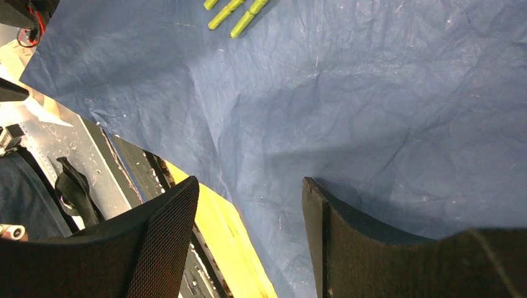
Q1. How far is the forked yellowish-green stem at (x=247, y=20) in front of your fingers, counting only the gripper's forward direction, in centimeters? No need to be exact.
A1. approx. 7 cm

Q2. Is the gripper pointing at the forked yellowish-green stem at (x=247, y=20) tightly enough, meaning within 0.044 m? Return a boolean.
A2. false

